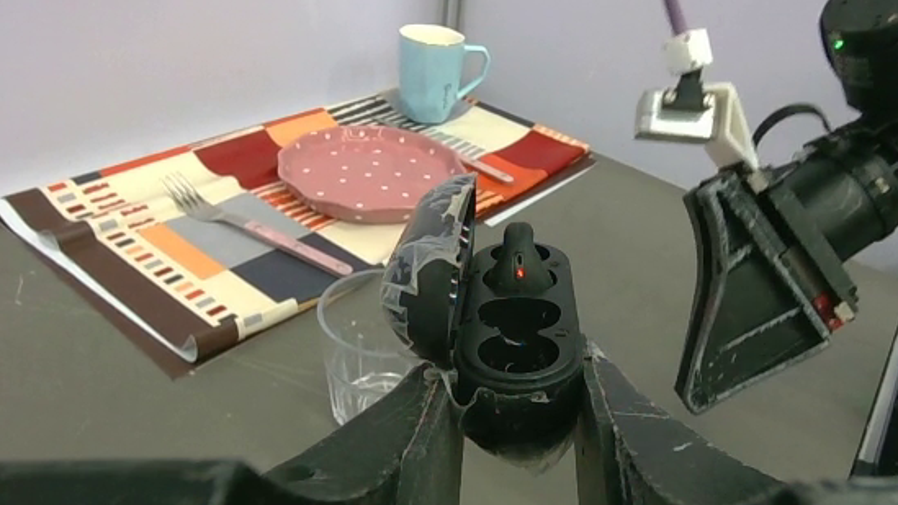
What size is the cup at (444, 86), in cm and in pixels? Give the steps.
Actual size ≈ 11.9 cm
Edge pixels: (444, 28), (444, 120)
Apparent size = 120 - 28 = 92 px
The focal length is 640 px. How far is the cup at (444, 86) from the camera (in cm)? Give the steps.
Distance from the camera = focal length × actual size / apparent size = 640 × 11.9 / 92 = 82.8 cm
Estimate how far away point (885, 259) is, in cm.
77.4
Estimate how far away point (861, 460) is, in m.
0.467
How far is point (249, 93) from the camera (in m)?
0.771
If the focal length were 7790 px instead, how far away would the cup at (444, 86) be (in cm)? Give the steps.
Distance from the camera = focal length × actual size / apparent size = 7790 × 11.9 / 92 = 1007.6 cm
